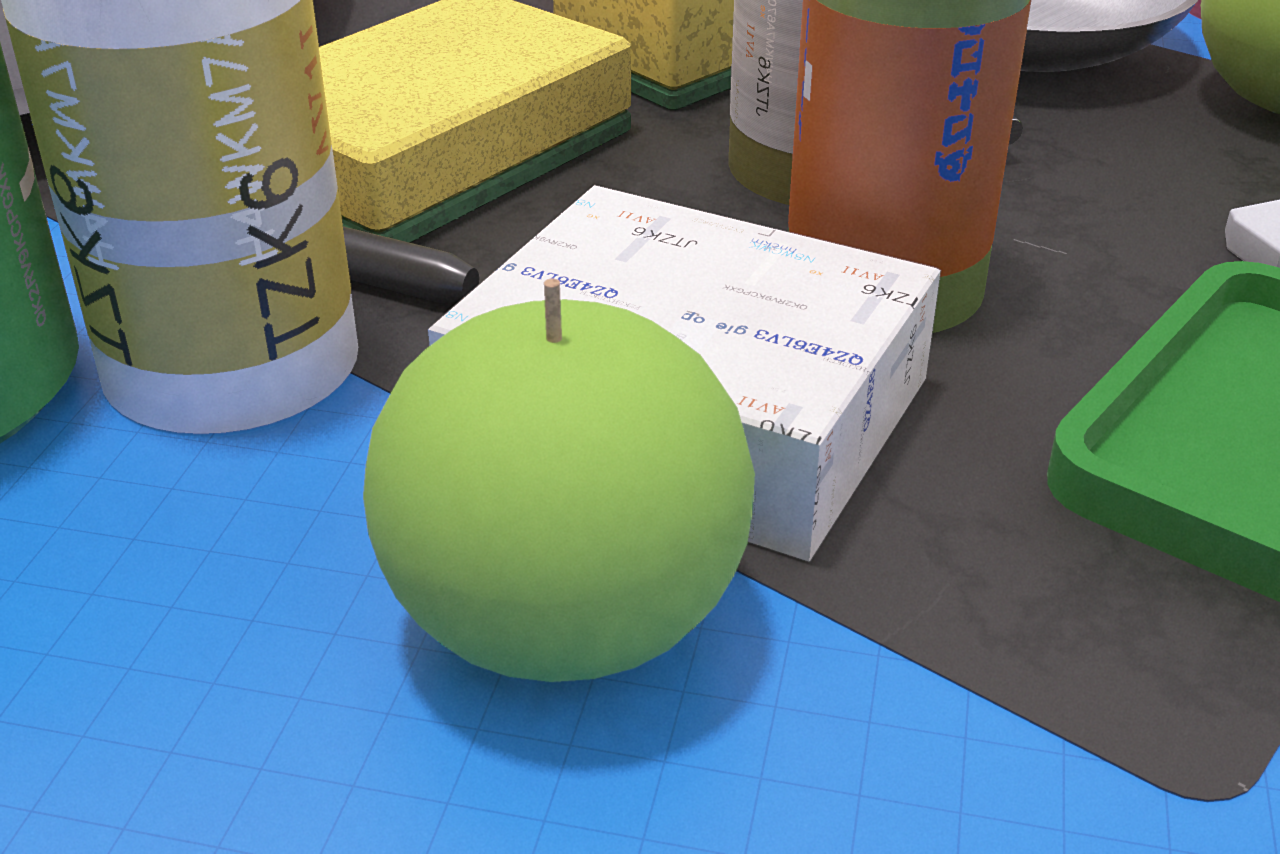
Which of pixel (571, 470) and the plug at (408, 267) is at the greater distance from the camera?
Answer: In terms of distance to the camera, between pixel (571, 470) and the plug at (408, 267) the larger belongs to the plug at (408, 267).
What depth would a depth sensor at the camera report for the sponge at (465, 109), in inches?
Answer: The estimated depth of the sponge at (465, 109) from the camera is 15 in.
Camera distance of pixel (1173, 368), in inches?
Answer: The photo places pixel (1173, 368) at a depth of 13 in.
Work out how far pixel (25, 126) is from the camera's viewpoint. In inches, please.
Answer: From the lens, pixel (25, 126) is about 17 in away.
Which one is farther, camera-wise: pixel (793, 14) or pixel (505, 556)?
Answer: In this photo, of pixel (793, 14) and pixel (505, 556), the more distant one is pixel (793, 14).
